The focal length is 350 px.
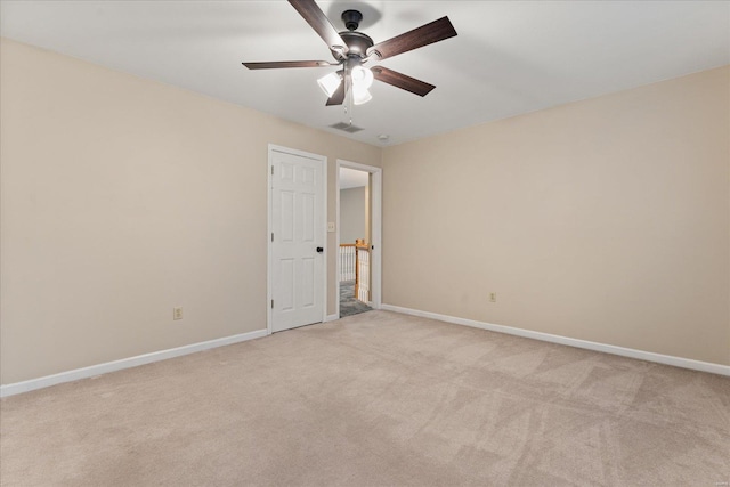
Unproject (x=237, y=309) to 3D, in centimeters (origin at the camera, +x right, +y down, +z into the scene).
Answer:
(-136, 71, 373)

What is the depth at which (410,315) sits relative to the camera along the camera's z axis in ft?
16.4

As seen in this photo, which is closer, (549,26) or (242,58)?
(549,26)

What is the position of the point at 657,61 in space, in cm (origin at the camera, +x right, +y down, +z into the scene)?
(230, -144, 274)

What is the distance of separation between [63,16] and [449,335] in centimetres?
420

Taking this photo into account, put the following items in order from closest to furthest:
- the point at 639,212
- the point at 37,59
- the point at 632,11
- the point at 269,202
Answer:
the point at 632,11 < the point at 37,59 < the point at 639,212 < the point at 269,202

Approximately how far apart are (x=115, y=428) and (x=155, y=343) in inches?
47.5

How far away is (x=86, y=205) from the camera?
2.79 metres

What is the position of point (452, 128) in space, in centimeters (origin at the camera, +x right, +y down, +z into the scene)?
(112, -148, 447)

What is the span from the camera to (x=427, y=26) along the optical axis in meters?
1.76

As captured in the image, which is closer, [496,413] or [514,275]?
[496,413]

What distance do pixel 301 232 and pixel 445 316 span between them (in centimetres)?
218

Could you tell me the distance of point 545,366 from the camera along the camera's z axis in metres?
3.02

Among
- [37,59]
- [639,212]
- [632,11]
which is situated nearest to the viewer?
[632,11]

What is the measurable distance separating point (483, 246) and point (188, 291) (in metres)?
3.32

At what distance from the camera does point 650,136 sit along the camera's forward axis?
3.14 m

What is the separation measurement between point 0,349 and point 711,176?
559 cm

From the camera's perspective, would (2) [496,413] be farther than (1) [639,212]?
No

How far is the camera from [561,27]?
231cm

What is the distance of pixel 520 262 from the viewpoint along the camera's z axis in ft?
13.0

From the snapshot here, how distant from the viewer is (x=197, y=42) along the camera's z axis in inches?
99.2

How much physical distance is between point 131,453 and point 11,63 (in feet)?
9.16

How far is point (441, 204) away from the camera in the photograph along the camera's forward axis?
469 cm
